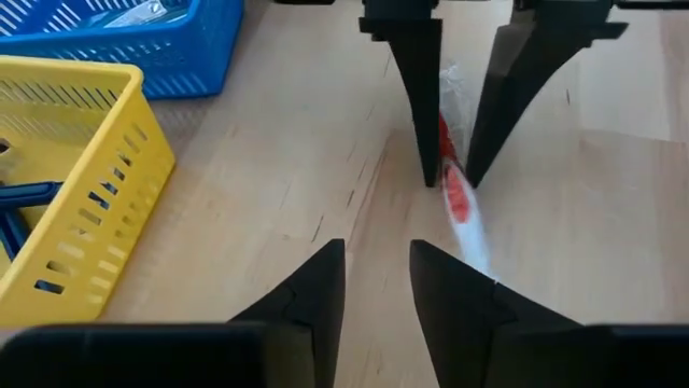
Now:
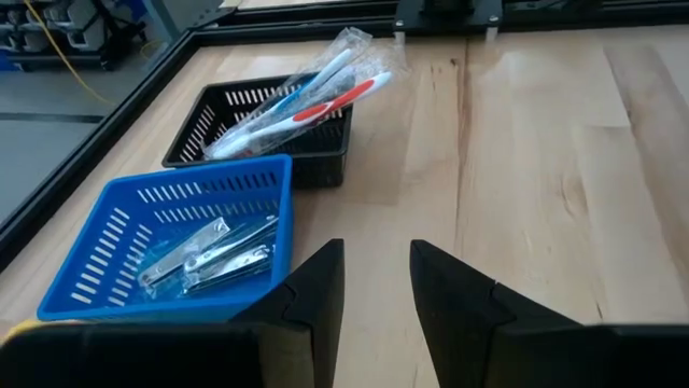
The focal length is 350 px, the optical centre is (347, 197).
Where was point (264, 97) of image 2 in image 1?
out of view
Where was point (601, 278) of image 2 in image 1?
[578, 69]
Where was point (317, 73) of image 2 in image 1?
out of view
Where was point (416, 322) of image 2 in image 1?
[362, 103]
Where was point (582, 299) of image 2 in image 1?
[552, 86]
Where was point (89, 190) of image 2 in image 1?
out of view
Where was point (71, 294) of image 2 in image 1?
out of view
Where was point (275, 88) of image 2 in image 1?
out of view
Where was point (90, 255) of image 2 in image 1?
out of view
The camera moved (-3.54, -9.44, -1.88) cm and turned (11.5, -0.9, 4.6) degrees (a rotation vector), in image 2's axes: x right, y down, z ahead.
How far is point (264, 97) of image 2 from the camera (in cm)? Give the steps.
Match in image 1: out of view, so can't triangulate
Estimated depth ≈ 34.6 cm
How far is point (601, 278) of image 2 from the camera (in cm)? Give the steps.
Match in image 1: (578, 69)
Lens distortion: small
Without the rotation = (578, 69) rotated by (-11.5, 0.9, -4.6) degrees = (565, 126)
Disparity in y = 126 - 278 = -152 px
Pixels from centre = 126 - 197 = -71 px
Depth = (focal length · move down - pixels from centre · move ahead) / disparity = (350 · (-9.44) - (-71) · (-1.88)) / (-152) = (-3304 - 133.48) / (-152) = -3437.48 / (-152) = 22.6 cm
